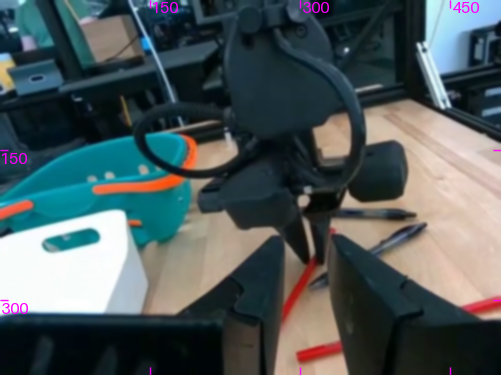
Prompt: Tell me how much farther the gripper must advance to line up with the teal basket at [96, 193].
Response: approximately 23.1 centimeters

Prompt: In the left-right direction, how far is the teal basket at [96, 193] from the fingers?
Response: left 19.9 centimeters

